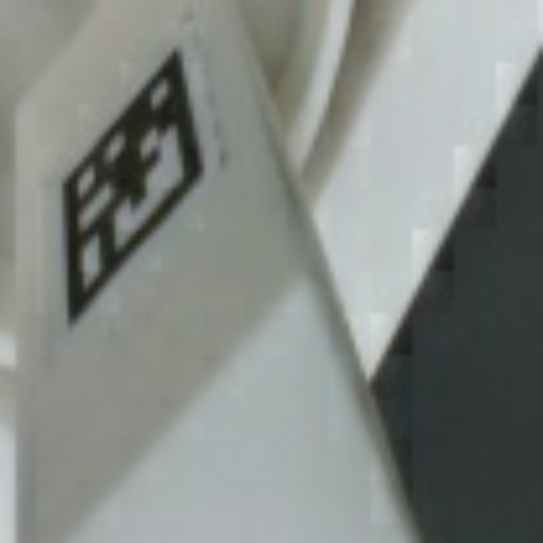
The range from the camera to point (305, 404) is 8cm.
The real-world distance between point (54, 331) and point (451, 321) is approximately 11cm.
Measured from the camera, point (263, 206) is 8cm away.
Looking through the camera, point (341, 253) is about 14cm away.
